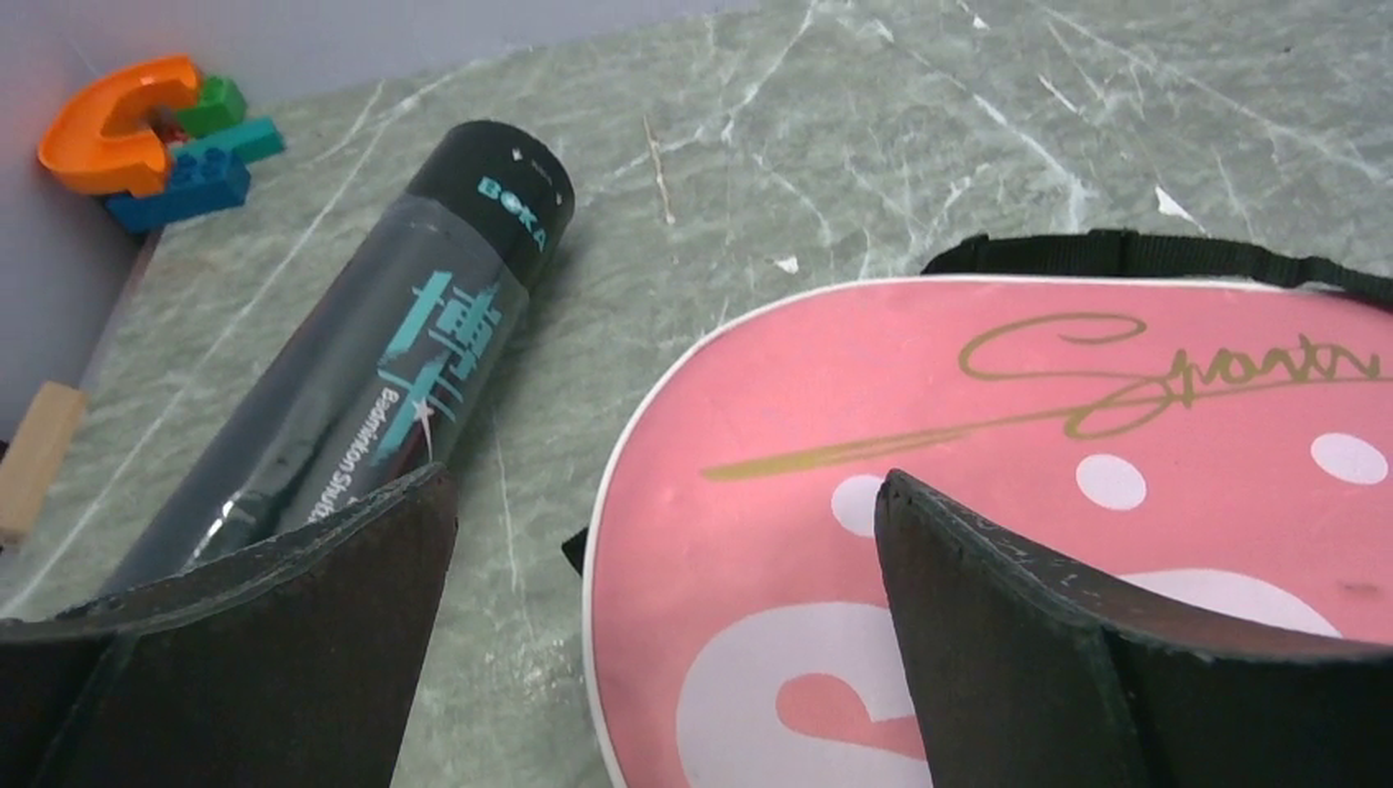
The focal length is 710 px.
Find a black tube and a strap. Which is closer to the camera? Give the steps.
Black tube: pixel (355, 409), depth ≈ 22.0 cm
Strap: pixel (1109, 253), depth ≈ 28.9 cm
Comparison: 22.0 < 28.9
Closer to the camera: black tube
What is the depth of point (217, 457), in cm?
21.0
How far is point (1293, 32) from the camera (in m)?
0.400
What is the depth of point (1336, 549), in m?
0.186
